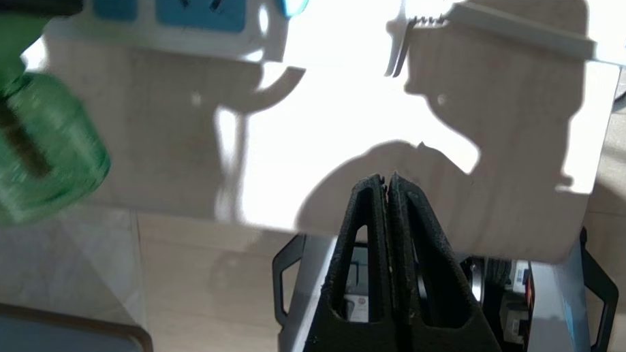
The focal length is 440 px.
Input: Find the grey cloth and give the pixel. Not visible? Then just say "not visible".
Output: not visible
Input: Does the surface at (32, 250) lie farther from the camera than the surface at (444, 88)?
Output: yes
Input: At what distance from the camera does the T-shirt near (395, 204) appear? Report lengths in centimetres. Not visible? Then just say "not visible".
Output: not visible
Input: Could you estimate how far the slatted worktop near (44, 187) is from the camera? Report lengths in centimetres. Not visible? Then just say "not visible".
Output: not visible
Input: What is the distance between the camera and the worktop near (345, 129)? Report lengths in centimetres. Not visible? Then just say "not visible".
Output: 20.7
